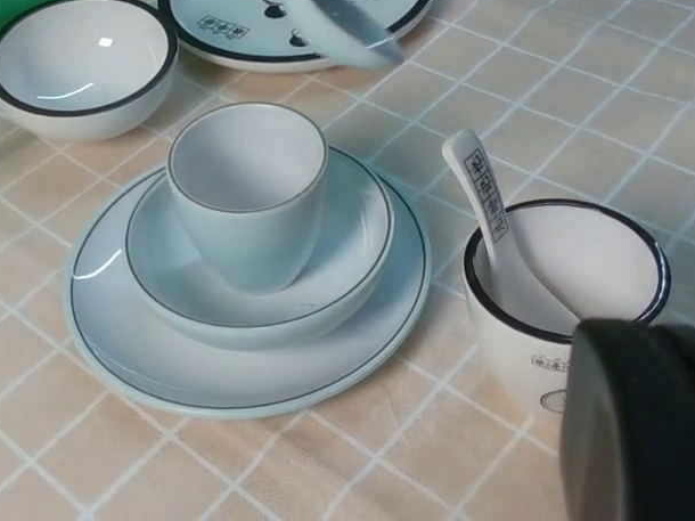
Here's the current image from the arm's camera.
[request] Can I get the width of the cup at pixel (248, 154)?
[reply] Approximately 6.6 cm.
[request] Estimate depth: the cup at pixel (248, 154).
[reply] Approximately 49.1 cm.
